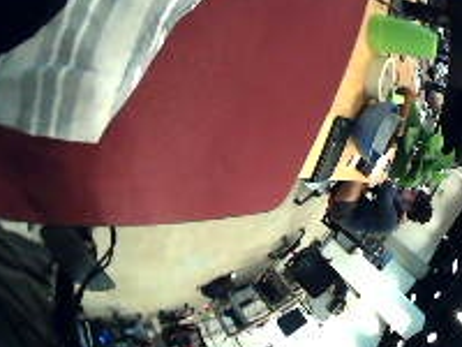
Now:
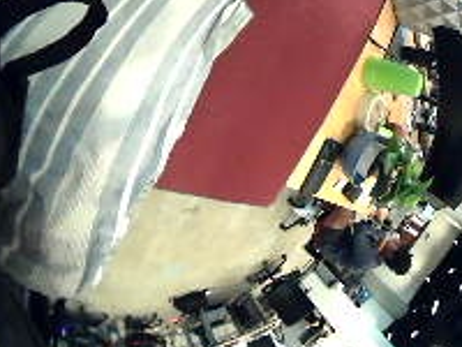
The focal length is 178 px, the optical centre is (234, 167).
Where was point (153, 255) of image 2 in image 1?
[173, 251]
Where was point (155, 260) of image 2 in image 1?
[176, 255]
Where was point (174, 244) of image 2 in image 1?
[191, 237]
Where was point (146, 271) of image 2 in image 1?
[169, 267]
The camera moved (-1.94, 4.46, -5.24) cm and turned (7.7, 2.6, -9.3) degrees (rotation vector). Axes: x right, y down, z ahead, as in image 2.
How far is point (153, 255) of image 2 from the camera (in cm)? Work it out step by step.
In image 1: (173, 251)
Lens distortion: too large to triangulate
Depth by eye ≈ 104.4 cm
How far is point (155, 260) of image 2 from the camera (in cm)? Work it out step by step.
In image 1: (176, 255)
Lens distortion: too large to triangulate
Depth by eye ≈ 106.9 cm
